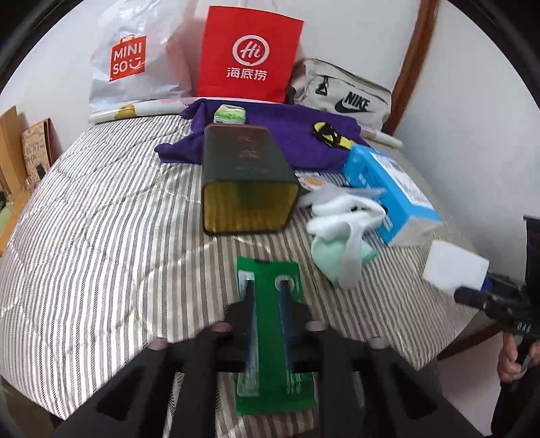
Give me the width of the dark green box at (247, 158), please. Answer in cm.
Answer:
about 7.4 centimeters
